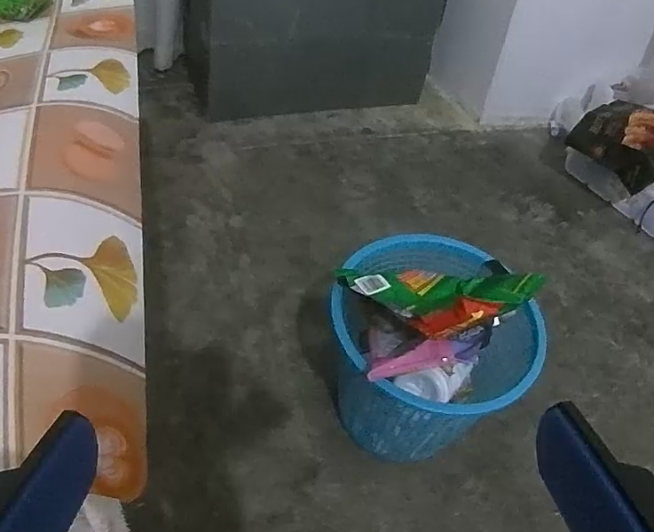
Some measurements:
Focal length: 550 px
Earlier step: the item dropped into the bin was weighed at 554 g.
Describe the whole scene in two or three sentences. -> A blue mesh bin holding a green and red packet, something pink and other rubbish stands on a stained grey floor. Along the left is a surface with a white and orange-brown tile pattern, some of it decorated with leaves. At the back are a dark grey panel and a white wall, with plastic bags and a dark package on the floor to the right.
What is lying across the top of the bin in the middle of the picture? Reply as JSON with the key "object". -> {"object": "green and red plastic packet"}
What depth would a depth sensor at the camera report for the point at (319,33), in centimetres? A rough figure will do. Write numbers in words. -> One hundred eleven centimetres.
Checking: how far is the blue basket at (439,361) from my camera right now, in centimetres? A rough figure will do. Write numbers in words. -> Fifty-one centimetres.
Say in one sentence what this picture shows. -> A blue mesh bin with wrappers and other rubbish in it stands on a grey concrete floor, beside a surface patterned with leaves.
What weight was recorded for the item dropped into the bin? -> The recorded weight was 554 g.
